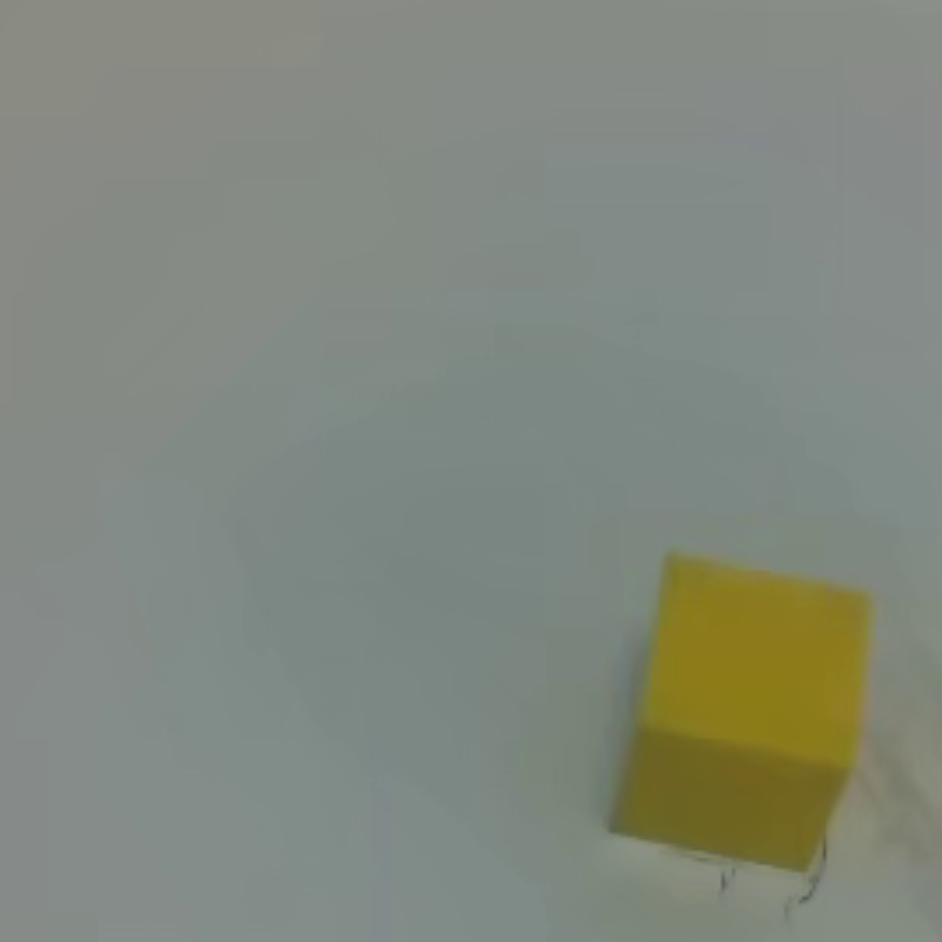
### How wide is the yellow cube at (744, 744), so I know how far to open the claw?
0.037 meters

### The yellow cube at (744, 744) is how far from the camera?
0.360 meters

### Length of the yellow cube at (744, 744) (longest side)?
0.052 meters

